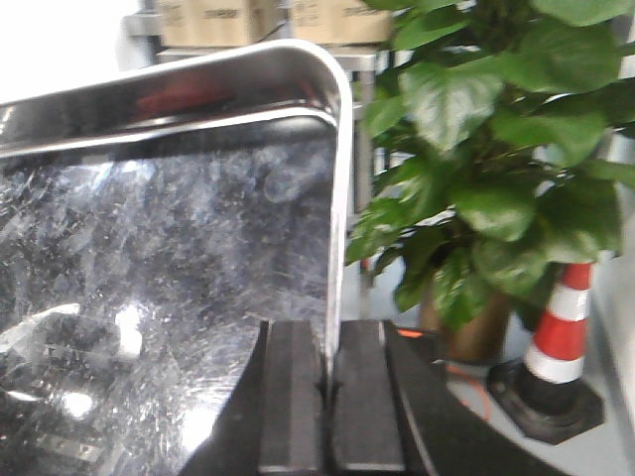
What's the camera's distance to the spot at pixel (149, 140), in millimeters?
213 mm

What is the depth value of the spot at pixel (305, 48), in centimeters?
16.2 cm

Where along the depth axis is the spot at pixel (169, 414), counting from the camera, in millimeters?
182 mm

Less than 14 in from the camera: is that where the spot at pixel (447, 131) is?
no

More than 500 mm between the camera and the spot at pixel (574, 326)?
yes

